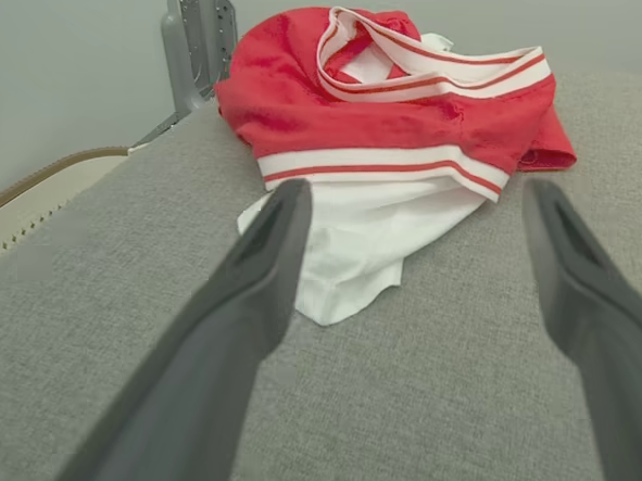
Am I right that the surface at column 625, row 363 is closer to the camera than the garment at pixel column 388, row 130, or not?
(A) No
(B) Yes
B
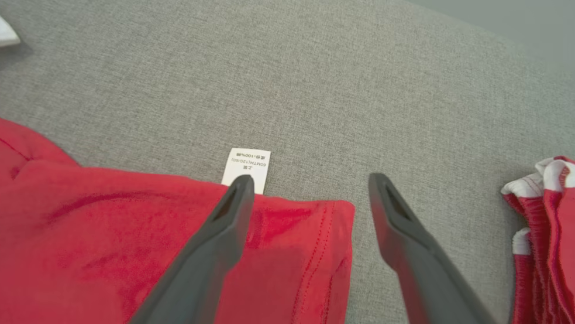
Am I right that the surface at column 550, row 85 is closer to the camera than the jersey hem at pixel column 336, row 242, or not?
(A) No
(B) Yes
A
